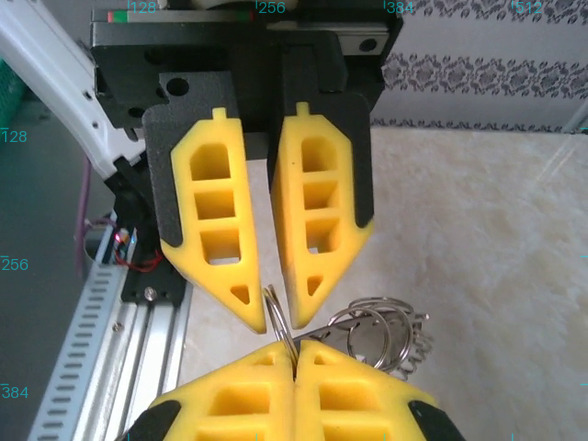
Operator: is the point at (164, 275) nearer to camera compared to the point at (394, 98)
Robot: yes
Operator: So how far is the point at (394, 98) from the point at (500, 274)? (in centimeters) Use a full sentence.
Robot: Measured point to point, the point at (394, 98) and the point at (500, 274) are 38.3 centimeters apart.
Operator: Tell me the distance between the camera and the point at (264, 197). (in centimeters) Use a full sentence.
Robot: Along the camera's viewing axis, the point at (264, 197) is 53.2 centimeters out.
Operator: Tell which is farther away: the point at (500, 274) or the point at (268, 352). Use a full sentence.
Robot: Looking at the point at (500, 274) and the point at (268, 352), the one further back is the point at (500, 274).
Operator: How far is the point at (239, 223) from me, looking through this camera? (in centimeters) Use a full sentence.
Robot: Along the camera's viewing axis, the point at (239, 223) is 10.1 centimeters out.
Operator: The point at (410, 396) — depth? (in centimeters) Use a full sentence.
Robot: The range from the camera to the point at (410, 396) is 6.4 centimeters.
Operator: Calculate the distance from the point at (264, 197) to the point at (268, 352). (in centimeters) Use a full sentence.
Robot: The estimated distance from the point at (268, 352) to the point at (264, 197) is 45.5 centimeters.
